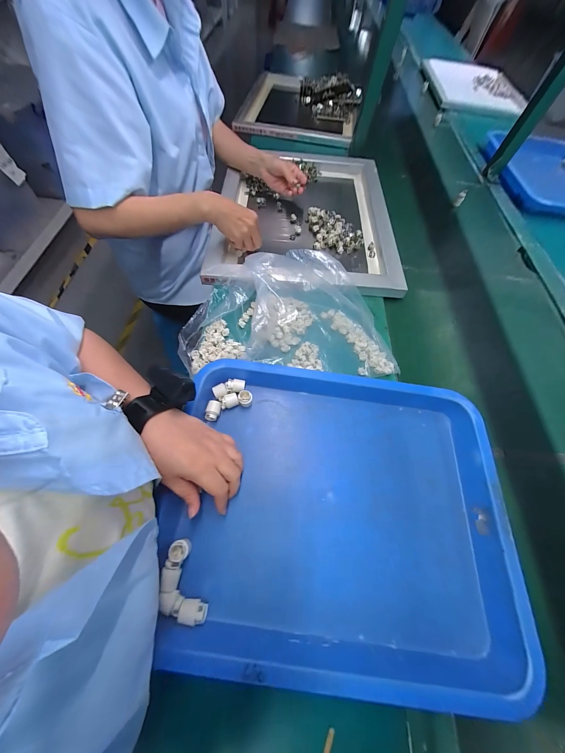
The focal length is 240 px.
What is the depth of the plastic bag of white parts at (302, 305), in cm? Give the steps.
Edges: (178, 351), (392, 352)
Actual span ≈ 38.5 cm
Span in pixels = √((392 − 178)² + (352 − 351)²) = 214 px
Depth = focal length × actual span / span in pixels = 240 × 38.5 / 214 = 43.2 cm
